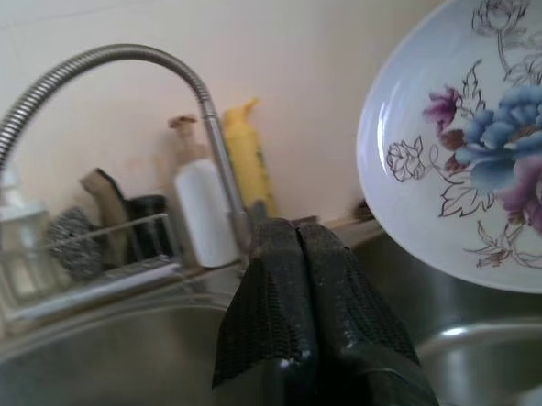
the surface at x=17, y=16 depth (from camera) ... 44 cm.
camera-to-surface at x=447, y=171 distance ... 22 cm.
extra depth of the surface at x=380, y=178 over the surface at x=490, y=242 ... 4 cm.
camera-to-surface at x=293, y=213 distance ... 53 cm.
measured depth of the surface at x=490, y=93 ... 22 cm.
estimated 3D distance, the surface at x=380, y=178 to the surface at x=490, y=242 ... 7 cm.
